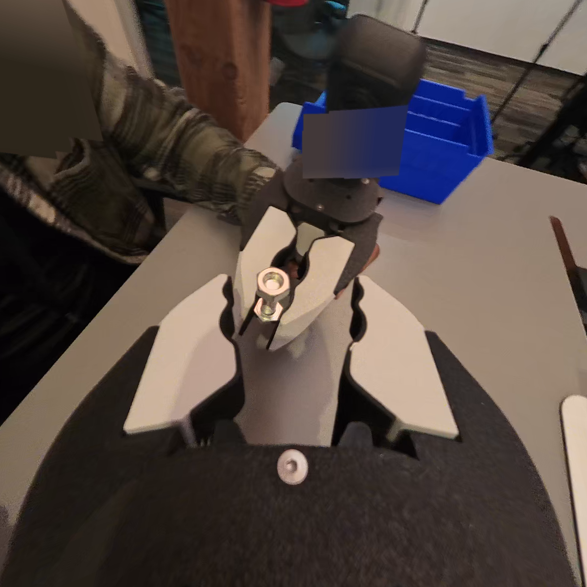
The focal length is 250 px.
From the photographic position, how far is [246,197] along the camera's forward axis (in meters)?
0.290

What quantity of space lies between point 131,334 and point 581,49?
18.729ft

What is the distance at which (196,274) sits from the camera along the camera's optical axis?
32.0cm

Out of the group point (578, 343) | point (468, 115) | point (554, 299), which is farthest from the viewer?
point (468, 115)

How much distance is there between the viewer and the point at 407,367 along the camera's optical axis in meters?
0.076

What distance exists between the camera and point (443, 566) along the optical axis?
38 mm

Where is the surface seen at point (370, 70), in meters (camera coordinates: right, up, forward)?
(0.035, 0.102, 0.114)

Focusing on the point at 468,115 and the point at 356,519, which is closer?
the point at 356,519

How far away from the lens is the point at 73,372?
247 mm

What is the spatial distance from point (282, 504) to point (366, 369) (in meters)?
0.041

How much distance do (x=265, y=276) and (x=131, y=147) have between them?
34.4 cm

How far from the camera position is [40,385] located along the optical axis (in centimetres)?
23.9

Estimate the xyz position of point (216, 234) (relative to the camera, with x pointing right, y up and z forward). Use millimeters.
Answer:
(-110, 85, 358)

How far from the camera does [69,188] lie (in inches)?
10.99

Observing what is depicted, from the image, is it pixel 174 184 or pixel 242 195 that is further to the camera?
pixel 174 184

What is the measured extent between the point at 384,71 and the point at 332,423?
0.868 feet

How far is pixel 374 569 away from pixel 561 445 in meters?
0.361

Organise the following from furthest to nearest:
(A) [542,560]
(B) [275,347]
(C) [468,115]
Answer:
(C) [468,115] → (B) [275,347] → (A) [542,560]

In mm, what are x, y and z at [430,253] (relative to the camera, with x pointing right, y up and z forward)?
(209, 61, 380)

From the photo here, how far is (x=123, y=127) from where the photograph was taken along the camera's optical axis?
319 mm

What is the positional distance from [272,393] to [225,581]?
22.7cm

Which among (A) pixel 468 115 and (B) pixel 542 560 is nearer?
(B) pixel 542 560

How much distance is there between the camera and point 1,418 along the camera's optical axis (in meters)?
0.304
